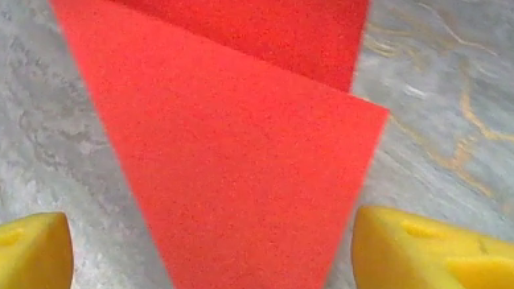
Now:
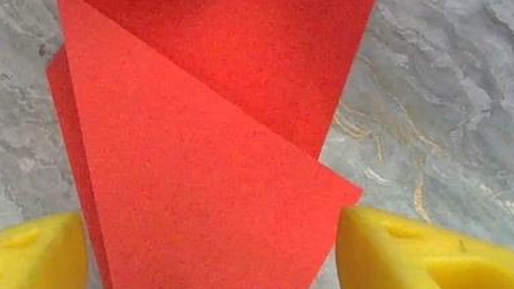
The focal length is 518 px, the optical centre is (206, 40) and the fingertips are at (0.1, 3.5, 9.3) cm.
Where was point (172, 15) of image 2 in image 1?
out of view
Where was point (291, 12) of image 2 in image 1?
out of view
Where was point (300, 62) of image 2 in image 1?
out of view
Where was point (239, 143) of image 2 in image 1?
[258, 91]
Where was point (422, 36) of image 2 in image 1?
out of view
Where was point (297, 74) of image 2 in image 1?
[313, 9]
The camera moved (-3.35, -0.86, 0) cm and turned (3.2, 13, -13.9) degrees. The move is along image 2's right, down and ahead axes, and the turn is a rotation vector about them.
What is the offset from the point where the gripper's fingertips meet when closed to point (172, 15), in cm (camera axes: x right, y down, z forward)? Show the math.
In image 1: out of view, so can't triangulate
Estimated depth ≈ 14.1 cm
Right of the camera = (x − centre x) × depth ÷ focal length = (172 − 206) × 14.1 ÷ 518 = -0.9 cm
Down from the camera = (y − centre y) × depth ÷ focal length = (15 − 40) × 14.1 ÷ 518 = -0.7 cm
Offset = (right, down, depth) − fingertips = (-0.9, -0.7, 14.1) − (0.1, 3.5, 9.3) = (-1.0, -4.2, 4.8) cm
If I closed now, would that point be between the fingertips? no
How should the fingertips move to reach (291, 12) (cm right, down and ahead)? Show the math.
In image 1: out of view, so can't triangulate
Estimated depth ≈ 16.7 cm
Right of the camera = (x − centre x) × depth ÷ focal length = (291 − 206) × 16.7 ÷ 518 = 2.7 cm
Down from the camera = (y − centre y) × depth ÷ focal length = (12 − 40) × 16.7 ÷ 518 = -0.9 cm
Offset = (right, down, depth) − fingertips = (2.7, -0.9, 16.7) − (0.1, 3.5, 9.3) = (2.6, -4.4, 7.4) cm
If I closed now, would that point be between the fingertips? no
